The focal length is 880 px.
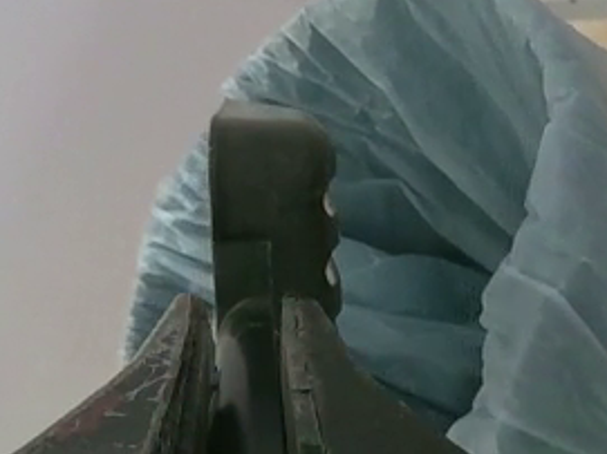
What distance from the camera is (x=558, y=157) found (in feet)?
0.752

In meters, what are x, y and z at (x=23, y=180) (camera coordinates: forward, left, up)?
(0.616, 0.199, 0.034)

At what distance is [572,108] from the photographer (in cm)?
23.5

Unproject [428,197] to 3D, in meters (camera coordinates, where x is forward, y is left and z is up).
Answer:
(0.421, -0.060, 0.014)

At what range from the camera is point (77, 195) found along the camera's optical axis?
2.096ft

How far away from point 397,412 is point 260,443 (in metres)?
0.026

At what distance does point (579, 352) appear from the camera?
0.217 metres

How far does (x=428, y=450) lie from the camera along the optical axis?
0.278ft

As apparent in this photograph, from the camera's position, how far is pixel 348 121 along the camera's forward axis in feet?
1.289

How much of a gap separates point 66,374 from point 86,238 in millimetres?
104

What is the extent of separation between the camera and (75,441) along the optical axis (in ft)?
0.280

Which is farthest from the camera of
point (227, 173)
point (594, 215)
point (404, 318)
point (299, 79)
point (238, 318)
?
point (404, 318)

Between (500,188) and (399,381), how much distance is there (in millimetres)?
104

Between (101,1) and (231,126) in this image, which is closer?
(231,126)

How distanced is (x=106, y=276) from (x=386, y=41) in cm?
37.8

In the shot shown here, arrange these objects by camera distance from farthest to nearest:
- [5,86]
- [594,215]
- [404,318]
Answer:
[5,86], [404,318], [594,215]

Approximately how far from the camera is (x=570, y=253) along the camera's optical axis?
0.719ft

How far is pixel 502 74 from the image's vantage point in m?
0.338

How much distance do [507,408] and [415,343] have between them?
0.705ft

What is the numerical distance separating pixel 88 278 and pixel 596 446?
492mm

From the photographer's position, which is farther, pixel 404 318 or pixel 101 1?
pixel 101 1

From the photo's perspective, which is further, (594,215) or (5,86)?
(5,86)

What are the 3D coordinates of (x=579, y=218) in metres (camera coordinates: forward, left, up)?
(0.222, -0.069, 0.002)
